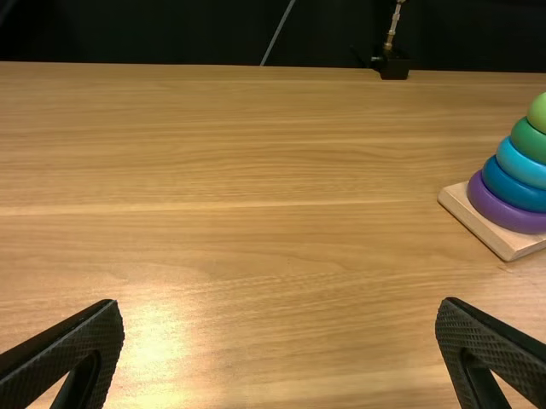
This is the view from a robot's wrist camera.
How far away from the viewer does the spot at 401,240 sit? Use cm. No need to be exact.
29

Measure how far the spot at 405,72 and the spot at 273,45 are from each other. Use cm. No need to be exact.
24

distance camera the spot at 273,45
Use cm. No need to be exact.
60

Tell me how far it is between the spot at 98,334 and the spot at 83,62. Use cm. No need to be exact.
67

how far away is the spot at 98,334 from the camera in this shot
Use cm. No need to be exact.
7

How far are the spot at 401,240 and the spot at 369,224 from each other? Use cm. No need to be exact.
3

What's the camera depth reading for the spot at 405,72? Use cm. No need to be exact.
56

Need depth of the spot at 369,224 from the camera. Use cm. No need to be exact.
30

